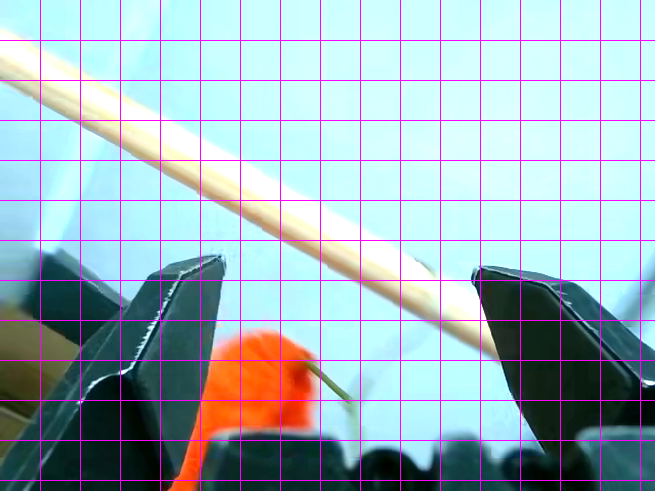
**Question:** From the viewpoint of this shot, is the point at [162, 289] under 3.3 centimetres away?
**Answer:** No

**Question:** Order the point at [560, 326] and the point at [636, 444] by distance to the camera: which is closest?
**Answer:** The point at [636, 444]

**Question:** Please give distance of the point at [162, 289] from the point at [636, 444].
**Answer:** 7.6 centimetres

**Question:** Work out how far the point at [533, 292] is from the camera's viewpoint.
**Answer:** 8.1 centimetres

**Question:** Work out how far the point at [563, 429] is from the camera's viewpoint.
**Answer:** 7.1 centimetres

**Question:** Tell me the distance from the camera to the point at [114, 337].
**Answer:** 6.4 centimetres

